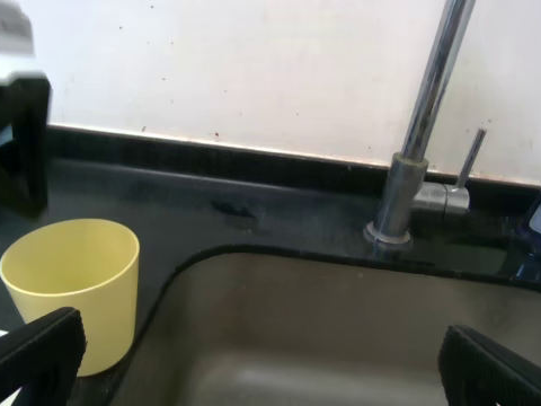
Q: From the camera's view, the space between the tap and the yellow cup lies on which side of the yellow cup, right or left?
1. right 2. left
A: 1
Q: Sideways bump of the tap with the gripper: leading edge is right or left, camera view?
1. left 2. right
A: 2
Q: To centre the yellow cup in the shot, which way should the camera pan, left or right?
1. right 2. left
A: 2
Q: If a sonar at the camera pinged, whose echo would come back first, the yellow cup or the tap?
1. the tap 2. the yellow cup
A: 2
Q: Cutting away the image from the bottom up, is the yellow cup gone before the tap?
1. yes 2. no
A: 1
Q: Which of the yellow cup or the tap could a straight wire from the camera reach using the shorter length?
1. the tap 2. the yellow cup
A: 2
